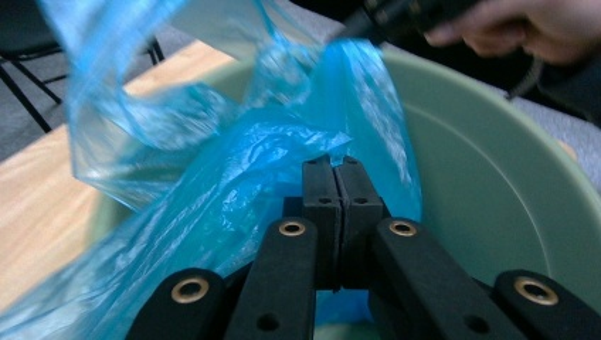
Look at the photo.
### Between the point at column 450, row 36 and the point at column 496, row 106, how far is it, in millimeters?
52

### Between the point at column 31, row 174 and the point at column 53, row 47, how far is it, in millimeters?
692

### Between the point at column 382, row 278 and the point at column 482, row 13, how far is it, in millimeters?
179

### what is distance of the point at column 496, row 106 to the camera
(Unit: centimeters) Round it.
17

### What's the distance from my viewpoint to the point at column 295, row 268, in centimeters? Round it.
6

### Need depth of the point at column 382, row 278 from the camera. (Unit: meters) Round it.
0.07

